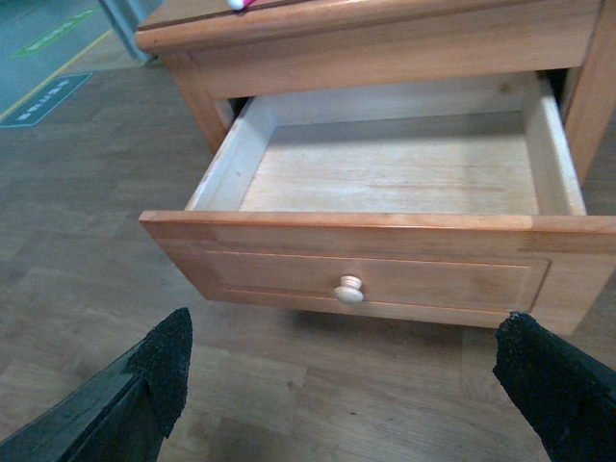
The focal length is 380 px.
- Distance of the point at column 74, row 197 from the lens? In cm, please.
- 117.4cm
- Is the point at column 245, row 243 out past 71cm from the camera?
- no
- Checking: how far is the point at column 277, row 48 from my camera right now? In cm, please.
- 38.3cm
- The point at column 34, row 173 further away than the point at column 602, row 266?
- yes
